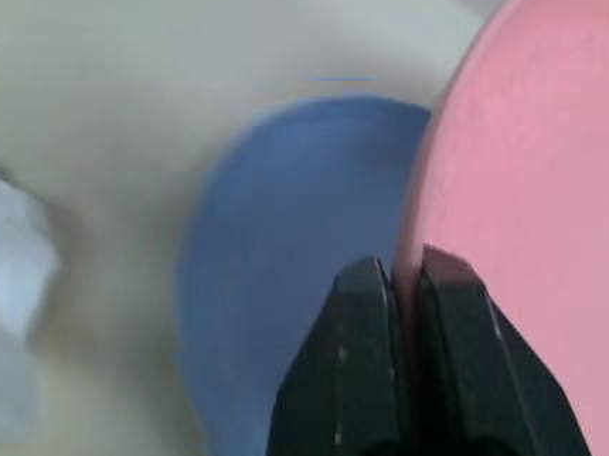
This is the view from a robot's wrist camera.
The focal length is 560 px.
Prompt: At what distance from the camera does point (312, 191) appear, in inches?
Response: 8.8 inches.

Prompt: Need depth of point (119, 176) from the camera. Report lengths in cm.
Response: 20.2 centimeters.

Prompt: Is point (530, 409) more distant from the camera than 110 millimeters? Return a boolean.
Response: False

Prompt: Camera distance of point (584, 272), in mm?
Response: 137 millimeters.

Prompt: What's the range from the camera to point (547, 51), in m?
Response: 0.142 meters.

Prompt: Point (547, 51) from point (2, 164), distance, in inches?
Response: 6.6 inches.

